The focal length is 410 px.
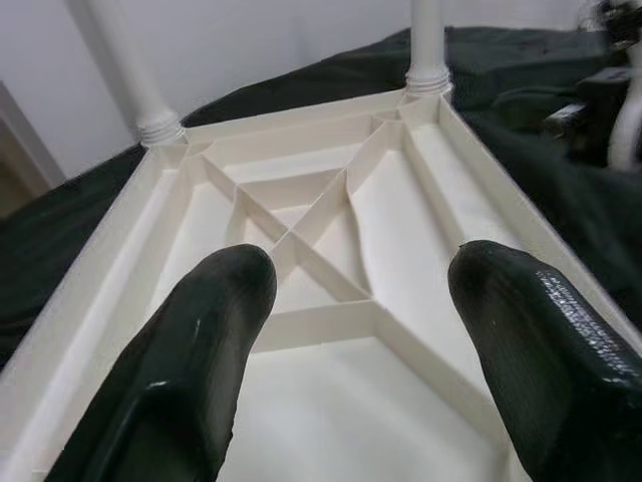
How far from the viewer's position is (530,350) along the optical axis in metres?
0.07

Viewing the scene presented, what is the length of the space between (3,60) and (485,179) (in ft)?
1.75

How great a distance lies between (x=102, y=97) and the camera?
528mm

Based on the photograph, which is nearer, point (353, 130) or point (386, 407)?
point (386, 407)

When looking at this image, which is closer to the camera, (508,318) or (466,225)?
(508,318)

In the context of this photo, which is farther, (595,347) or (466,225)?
(466,225)

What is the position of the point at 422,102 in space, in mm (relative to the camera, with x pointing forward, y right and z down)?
(438, 103, -147)

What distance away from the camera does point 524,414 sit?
0.229 ft

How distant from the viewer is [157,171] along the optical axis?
437 mm

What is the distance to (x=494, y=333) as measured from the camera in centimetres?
8.0

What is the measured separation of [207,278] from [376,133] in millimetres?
340

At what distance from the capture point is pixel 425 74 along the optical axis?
44.2 cm

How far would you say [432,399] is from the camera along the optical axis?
7.23 inches

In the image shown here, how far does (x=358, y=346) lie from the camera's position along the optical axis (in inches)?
8.52

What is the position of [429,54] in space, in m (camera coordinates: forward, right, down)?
(0.433, 0.109, -0.196)

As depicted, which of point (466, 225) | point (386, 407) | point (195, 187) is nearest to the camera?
point (386, 407)

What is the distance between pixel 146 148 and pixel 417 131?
33.1 centimetres

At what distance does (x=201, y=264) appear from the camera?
0.08 meters

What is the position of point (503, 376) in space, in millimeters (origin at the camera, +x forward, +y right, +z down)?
(77, 33, 25)

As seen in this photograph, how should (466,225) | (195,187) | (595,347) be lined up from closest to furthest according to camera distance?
(595,347), (466,225), (195,187)

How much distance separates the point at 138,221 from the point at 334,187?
0.578 ft

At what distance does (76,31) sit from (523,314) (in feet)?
1.94
